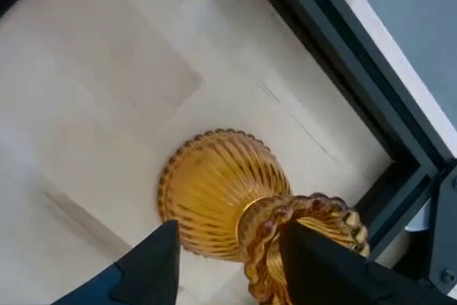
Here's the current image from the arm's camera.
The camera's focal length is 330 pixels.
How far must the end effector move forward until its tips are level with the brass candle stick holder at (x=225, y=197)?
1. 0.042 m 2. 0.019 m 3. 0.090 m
1
